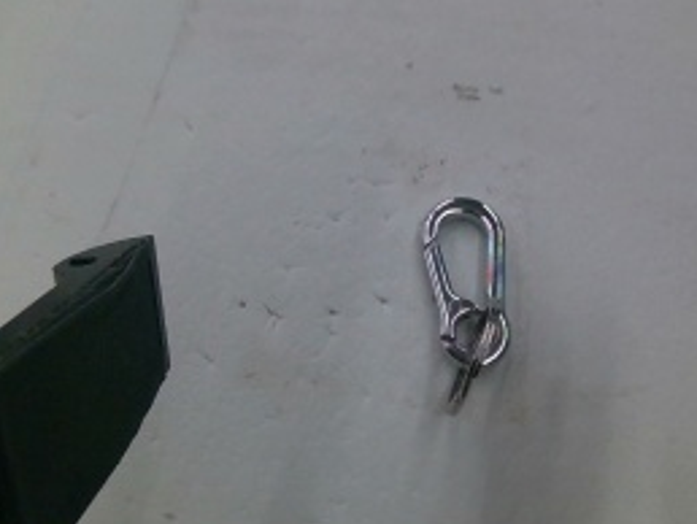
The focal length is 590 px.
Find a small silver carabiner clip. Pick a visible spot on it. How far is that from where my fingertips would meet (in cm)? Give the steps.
Where the fingertips would meet: at (433, 268), depth ≈ 11.4 cm
Small silver carabiner clip: at (474, 349), depth ≈ 15.9 cm
Ahead = object depth - fingertip depth = 15.9 - 11.4 = 4.5 cm
Right of the fingertips ≈ 1.5 cm
Down from the fingertips ≈ 2.5 cm
Total distance = √(ahead² + right² + down²) = √(4.5² + 1.5² + 2.5²) = 5.4 cm
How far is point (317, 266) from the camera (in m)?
0.17
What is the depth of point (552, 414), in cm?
15.3
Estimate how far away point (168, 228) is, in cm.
17.6
